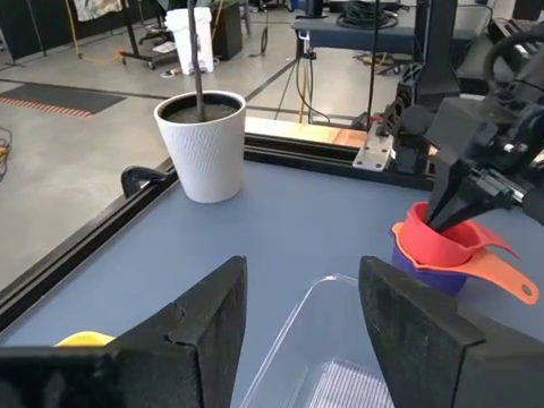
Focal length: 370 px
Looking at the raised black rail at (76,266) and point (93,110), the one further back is point (93,110).
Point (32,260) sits 1775 mm from the camera.
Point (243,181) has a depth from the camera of 618 mm.
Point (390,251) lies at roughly 467 mm from the camera.
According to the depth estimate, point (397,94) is 526 mm from the camera.
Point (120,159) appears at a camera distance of 2551 mm.
